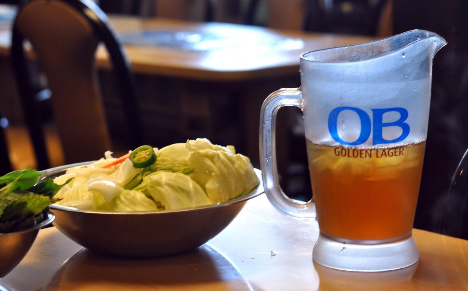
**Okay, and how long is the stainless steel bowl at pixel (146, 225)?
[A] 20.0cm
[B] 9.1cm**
[A]

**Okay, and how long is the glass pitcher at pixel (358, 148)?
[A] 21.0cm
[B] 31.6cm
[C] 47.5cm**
[A]

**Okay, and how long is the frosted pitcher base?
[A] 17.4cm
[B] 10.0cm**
[B]

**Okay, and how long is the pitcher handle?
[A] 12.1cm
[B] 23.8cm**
[A]

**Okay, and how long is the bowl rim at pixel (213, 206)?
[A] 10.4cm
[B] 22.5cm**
[B]

